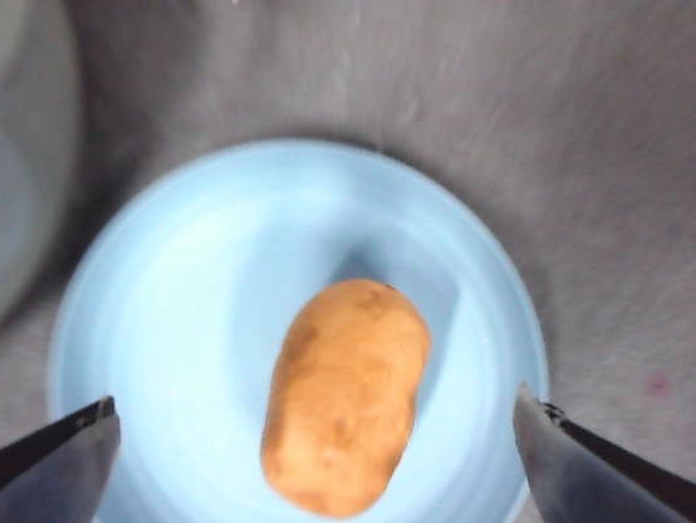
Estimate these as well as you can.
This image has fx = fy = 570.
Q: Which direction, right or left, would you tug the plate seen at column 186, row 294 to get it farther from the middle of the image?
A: Left
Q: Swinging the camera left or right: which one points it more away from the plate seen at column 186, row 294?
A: Right
